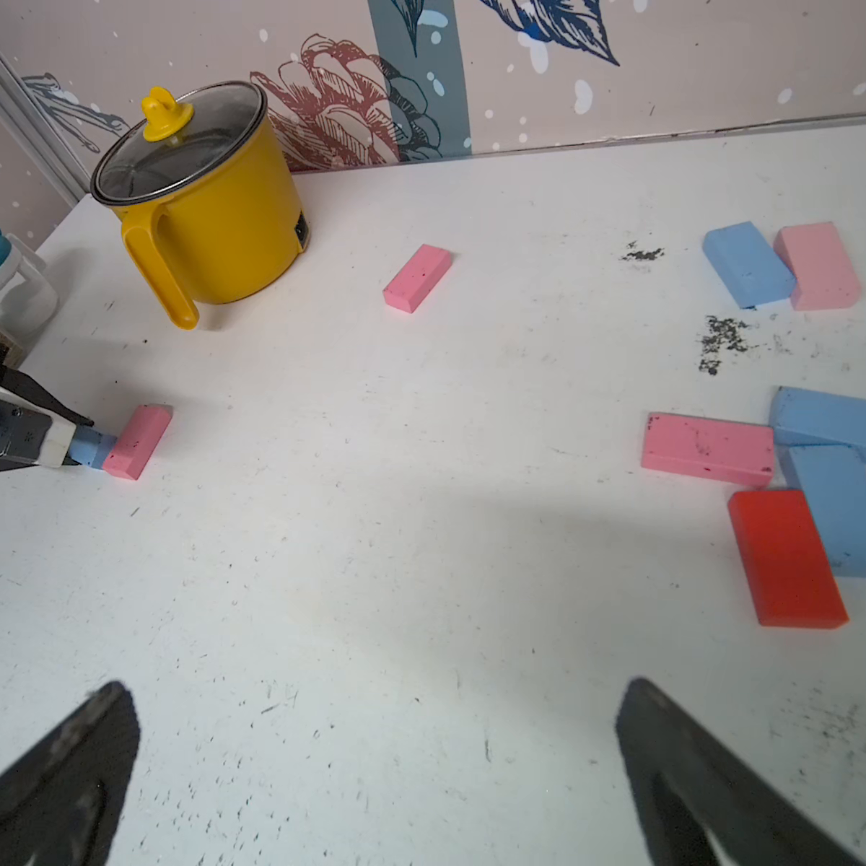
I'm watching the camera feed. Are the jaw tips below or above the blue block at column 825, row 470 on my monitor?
The jaw tips appear below the blue block at column 825, row 470 in the image.

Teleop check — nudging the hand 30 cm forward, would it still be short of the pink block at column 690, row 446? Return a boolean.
False

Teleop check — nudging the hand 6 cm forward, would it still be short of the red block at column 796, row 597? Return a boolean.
True

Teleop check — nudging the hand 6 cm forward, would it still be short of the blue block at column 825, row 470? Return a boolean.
True

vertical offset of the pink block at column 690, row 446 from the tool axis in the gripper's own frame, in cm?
In the end effector's frame, the vertical correction needed to align with the pink block at column 690, row 446 is 4.2 cm down.

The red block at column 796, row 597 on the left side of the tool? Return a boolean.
False

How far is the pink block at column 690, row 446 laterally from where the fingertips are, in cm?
Roughly 17.4 cm to the right for the pink block at column 690, row 446.

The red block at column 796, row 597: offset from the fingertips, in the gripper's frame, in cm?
Using the gripper's own axes, the move from the fingertips to the red block at column 796, row 597 is 19.3 cm to the right, 7.8 cm down and 10.7 cm forward.

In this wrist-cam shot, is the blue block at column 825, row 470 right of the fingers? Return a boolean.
True

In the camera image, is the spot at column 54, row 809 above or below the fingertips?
In the camera image, the spot at column 54, row 809 is below the fingertips.

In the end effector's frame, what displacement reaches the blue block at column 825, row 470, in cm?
The TCP reaches the blue block at column 825, row 470 after a tool-frame translation of 22.7 cm to the right, 4.1 cm down and 15.2 cm forward.

